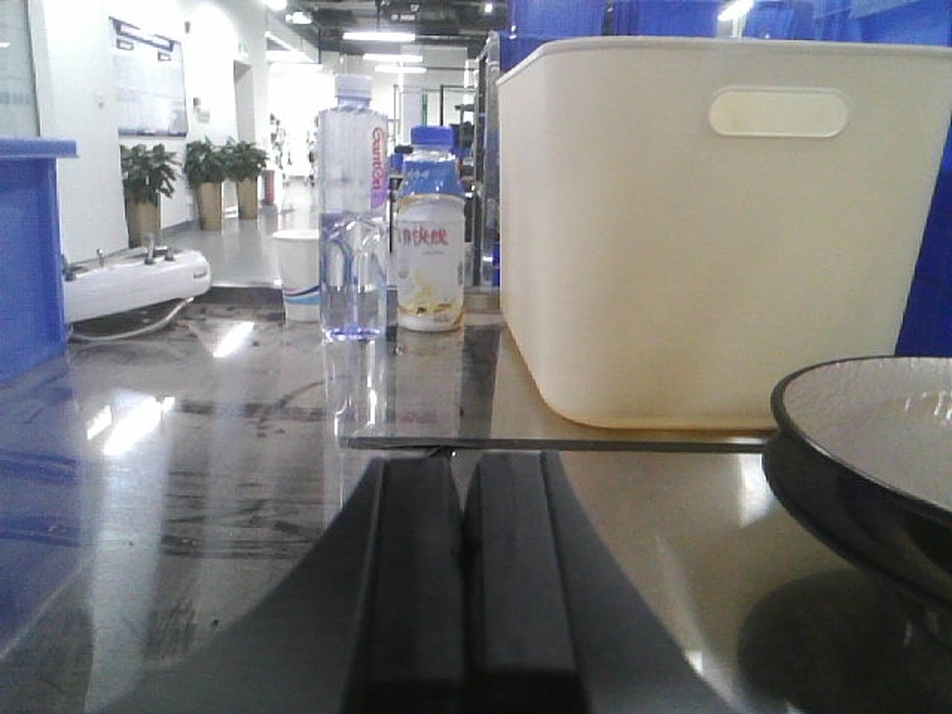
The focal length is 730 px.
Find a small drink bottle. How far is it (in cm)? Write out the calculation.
Location: (429, 240)
Endpoints: (429, 127), (429, 330)
Span in the image = 330 - 127 = 203 px
True span ≈ 18.4 cm
Distance = focal length * true span / span in the image = 730 * 18.4 / 203 = 66.2 cm
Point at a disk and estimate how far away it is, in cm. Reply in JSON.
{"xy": [878, 432], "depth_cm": 30.9}
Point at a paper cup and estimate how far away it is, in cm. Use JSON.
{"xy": [301, 274], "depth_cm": 68.7}
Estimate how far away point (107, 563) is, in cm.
30.1
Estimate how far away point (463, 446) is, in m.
0.422
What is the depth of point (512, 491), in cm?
9.4
